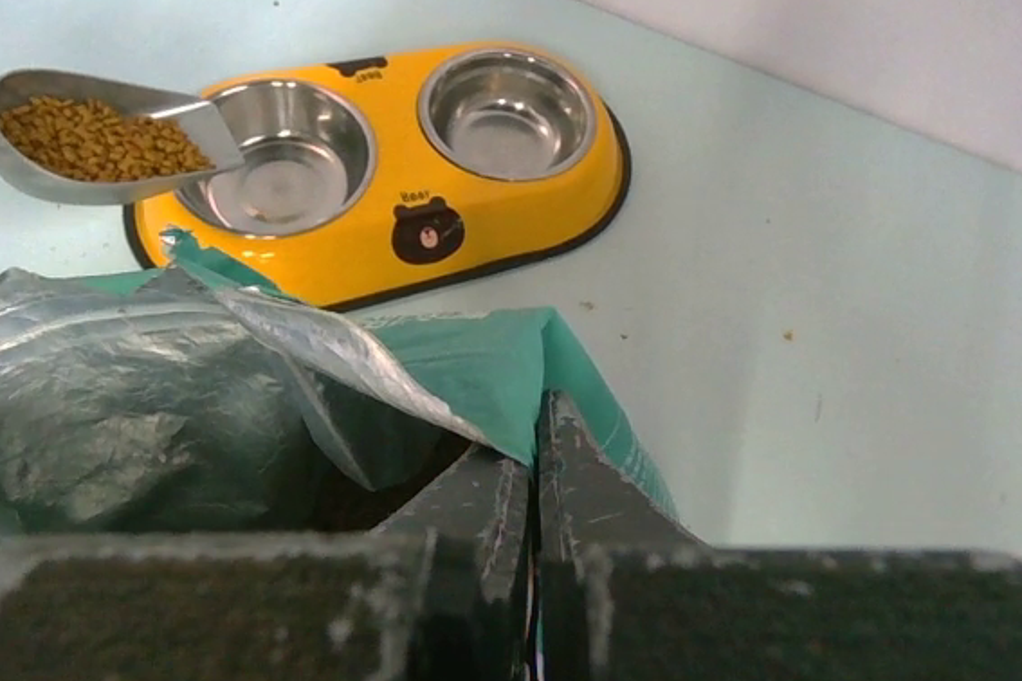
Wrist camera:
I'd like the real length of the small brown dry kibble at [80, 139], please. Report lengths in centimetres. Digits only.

10.4

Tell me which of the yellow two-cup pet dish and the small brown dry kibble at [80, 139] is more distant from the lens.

yellow two-cup pet dish

